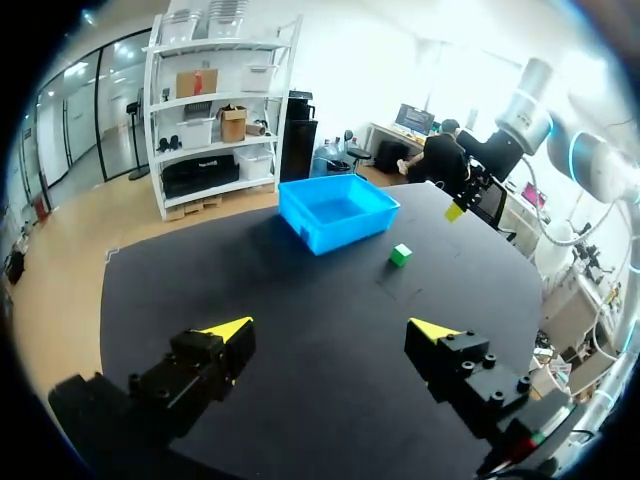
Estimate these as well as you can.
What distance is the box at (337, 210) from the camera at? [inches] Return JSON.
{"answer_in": 20.1}
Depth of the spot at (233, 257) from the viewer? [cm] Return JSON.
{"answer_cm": 34.7}
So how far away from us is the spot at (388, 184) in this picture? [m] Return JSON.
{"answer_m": 2.543}
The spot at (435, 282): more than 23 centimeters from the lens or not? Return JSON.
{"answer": true}
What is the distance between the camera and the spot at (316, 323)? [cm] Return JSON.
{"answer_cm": 28.5}
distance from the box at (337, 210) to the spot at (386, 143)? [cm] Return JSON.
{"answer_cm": 265.5}
